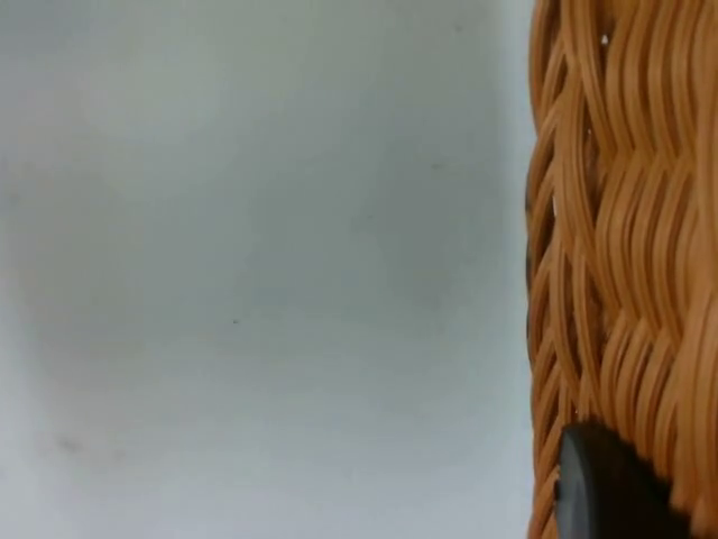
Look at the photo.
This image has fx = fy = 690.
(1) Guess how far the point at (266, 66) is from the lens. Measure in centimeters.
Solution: I'd estimate 27.0cm.
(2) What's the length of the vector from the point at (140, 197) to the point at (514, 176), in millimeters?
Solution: Close to 178mm.
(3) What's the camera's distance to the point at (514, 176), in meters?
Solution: That's 0.337m.
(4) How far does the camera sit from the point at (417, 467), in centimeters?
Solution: It's 32.4cm away.
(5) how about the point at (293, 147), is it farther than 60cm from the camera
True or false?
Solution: False.
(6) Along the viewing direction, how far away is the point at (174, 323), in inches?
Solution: Its depth is about 10.3in.
